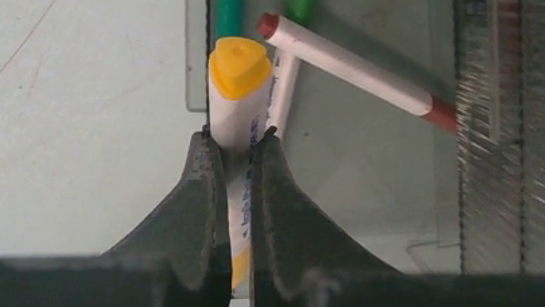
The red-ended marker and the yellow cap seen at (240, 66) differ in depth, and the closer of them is the yellow cap.
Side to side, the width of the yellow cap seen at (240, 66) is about 12 millimeters.
